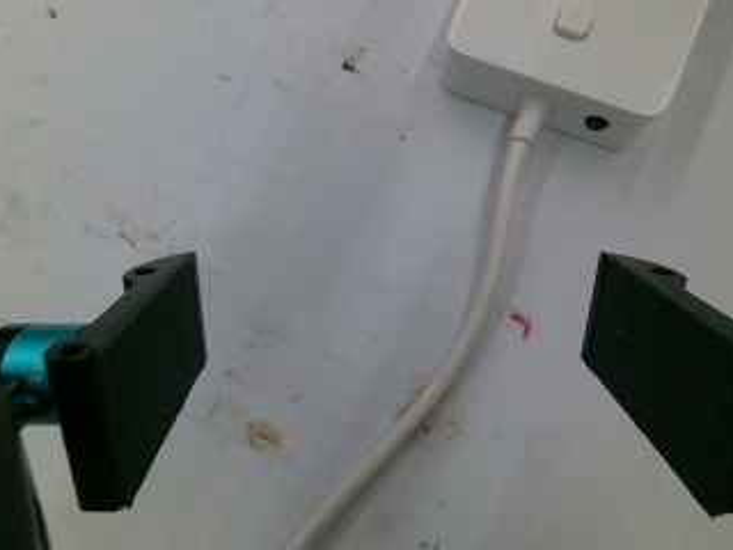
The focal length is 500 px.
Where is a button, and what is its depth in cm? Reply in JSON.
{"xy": [573, 28], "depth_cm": 18.5}
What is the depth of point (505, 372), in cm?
19.5
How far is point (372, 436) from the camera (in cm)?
19.6
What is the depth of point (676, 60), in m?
0.18
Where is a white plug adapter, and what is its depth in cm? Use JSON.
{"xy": [592, 53], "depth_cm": 18.5}
